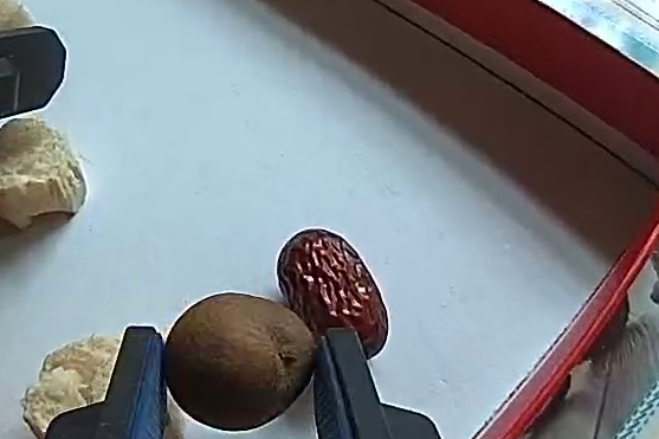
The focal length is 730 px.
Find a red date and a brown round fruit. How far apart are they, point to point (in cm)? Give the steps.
Red date: pixel (331, 290), depth ≈ 13.6 cm
Brown round fruit: pixel (240, 361), depth ≈ 11.7 cm
Offset in the image plane ≈ 2.0 cm
Depth offset = 13.6 - 11.7 = 1.9 cm
Total distance = √(offset in the image plane² + depth offset²) = √(2.0² + 1.9²) = 2.8 cm
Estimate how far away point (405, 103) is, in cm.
18.0
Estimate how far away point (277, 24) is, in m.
0.202
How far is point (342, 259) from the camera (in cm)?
14.0
